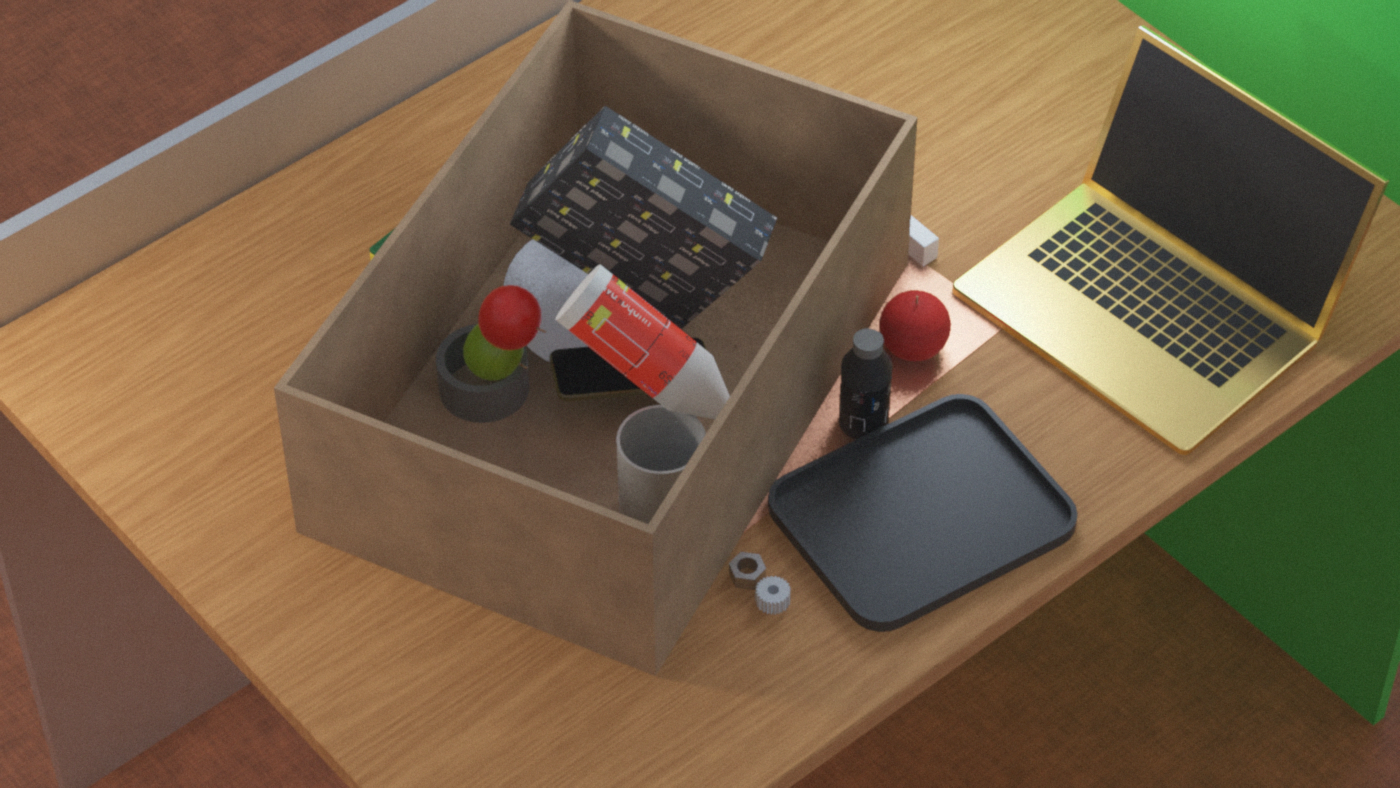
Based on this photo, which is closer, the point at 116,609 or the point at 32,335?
the point at 32,335

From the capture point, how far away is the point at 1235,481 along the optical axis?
13.217ft

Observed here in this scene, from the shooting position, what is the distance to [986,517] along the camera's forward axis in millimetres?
3213

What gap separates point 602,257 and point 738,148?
0.766 ft

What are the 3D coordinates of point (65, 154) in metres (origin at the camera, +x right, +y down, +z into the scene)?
(-0.932, -0.352, 4.730)

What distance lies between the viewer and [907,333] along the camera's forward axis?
3.304 metres

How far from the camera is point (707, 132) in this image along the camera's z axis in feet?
11.236

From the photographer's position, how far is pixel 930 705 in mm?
4084

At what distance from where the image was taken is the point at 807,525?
3206 millimetres

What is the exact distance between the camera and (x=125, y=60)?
486.0 centimetres

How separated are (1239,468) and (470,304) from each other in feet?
3.646

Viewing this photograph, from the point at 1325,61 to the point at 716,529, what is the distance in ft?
2.942

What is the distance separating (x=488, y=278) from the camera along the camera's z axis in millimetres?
3426

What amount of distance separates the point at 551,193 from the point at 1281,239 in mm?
764

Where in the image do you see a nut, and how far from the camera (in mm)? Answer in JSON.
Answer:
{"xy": [743, 563], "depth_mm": 3171}

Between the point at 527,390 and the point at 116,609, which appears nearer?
the point at 527,390

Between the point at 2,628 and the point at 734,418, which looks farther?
the point at 2,628

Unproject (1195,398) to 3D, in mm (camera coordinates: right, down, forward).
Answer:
(508, 5, 3302)

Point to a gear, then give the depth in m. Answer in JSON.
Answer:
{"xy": [773, 595], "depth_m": 3.132}
